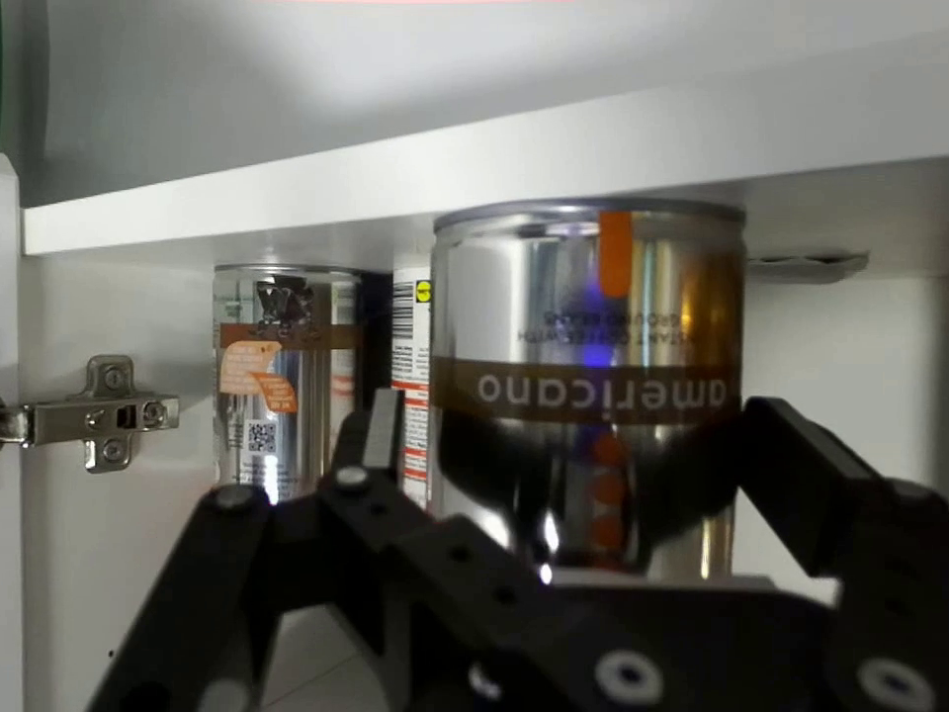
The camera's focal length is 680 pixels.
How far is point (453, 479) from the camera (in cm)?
15.6
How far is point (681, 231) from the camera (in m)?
0.138
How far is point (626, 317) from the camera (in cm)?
13.6
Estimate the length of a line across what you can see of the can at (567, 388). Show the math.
Physical span ≈ 6.8 cm
Edges: (431, 387), (738, 391)
Apparent span = √((738 − 431)² + (391 − 387)²) = 307 px
